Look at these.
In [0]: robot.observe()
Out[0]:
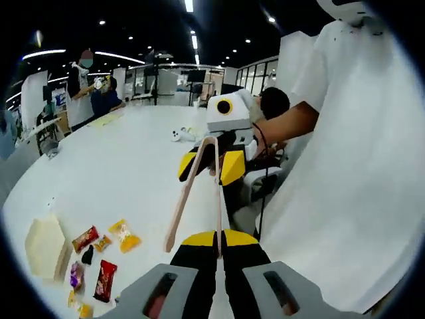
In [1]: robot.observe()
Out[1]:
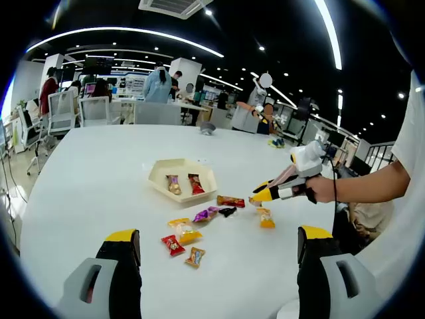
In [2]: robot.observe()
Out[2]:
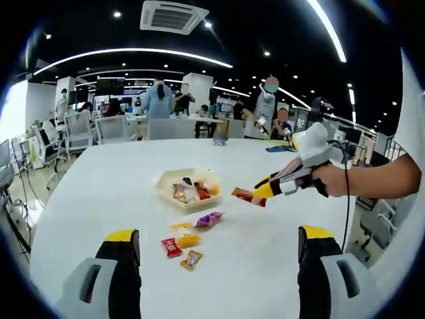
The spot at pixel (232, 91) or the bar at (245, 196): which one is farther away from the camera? spot at pixel (232, 91)
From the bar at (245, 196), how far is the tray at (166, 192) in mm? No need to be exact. 236
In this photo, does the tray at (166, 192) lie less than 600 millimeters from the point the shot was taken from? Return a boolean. True
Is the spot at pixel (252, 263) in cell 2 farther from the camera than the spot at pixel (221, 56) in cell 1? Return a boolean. False
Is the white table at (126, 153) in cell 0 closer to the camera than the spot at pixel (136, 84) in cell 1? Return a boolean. True
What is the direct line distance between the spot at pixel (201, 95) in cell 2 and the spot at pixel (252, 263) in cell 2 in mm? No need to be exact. 5981
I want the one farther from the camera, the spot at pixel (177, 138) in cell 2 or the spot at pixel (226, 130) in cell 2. spot at pixel (226, 130) in cell 2
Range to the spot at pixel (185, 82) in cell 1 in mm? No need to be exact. 4882
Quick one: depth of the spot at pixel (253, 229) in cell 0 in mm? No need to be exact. 610
